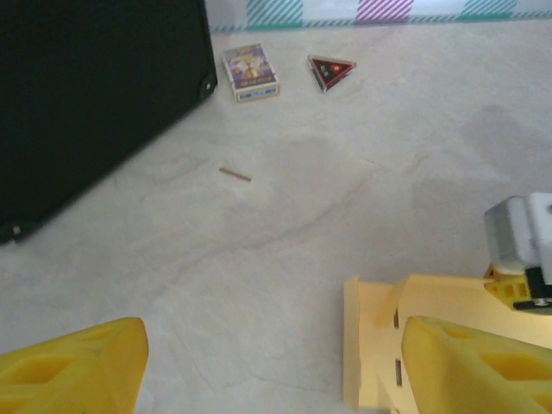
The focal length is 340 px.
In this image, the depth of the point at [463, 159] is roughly 39.3 cm.
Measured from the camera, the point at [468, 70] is 47.3 cm away.
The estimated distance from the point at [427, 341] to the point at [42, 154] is 32.9 cm.
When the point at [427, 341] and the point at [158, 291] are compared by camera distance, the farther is the point at [158, 291].
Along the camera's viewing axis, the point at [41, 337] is 29.6 cm out.
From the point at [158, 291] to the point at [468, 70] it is 49.7 cm.
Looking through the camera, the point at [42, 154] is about 29.4 cm away.
